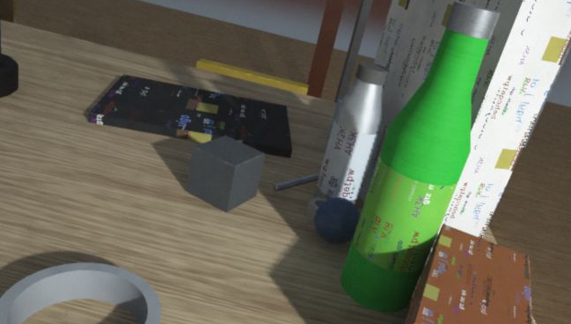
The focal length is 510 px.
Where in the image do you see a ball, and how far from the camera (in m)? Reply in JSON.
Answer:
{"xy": [337, 220], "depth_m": 0.447}

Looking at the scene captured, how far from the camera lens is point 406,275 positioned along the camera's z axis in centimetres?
38.4

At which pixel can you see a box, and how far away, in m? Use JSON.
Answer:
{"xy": [468, 317], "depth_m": 0.292}

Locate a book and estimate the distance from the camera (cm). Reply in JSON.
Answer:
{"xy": [193, 114], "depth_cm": 65.6}

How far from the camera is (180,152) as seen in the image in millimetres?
575

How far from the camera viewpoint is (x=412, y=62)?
49.0 centimetres

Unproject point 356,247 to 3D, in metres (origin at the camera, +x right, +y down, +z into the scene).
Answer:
(0.056, 0.067, 0.396)

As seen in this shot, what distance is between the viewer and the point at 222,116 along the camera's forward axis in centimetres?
67.2

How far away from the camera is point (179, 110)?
659 mm

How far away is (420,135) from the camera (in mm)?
342

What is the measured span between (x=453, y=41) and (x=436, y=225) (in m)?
0.13

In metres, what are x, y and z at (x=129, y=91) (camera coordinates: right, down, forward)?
(-0.206, -0.094, 0.683)

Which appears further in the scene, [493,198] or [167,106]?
[167,106]

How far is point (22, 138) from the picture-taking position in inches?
20.74

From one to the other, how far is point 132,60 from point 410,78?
52.1 cm

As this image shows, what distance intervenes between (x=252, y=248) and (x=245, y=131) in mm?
235

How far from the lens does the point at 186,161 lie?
22.00 inches

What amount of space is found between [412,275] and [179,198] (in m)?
0.23

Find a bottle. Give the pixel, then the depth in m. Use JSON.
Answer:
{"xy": [354, 136], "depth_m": 0.493}
